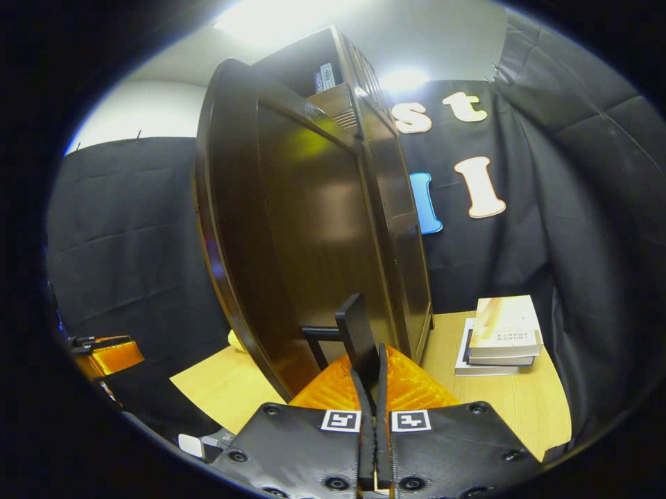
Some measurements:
measured depth of point 508,208: 70 cm
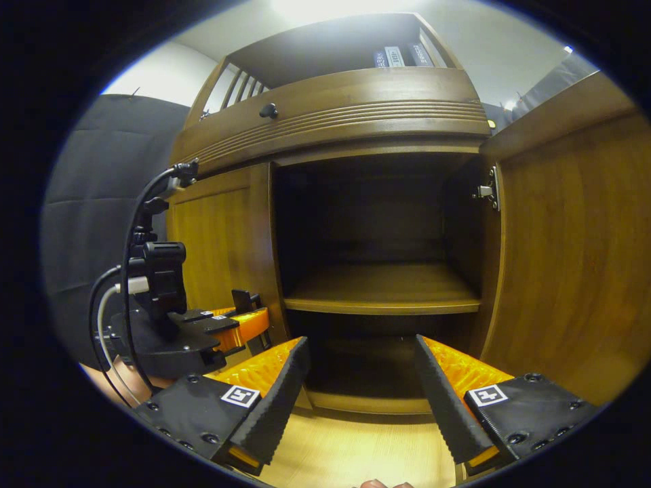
measured depth of point 497,135: 14 cm
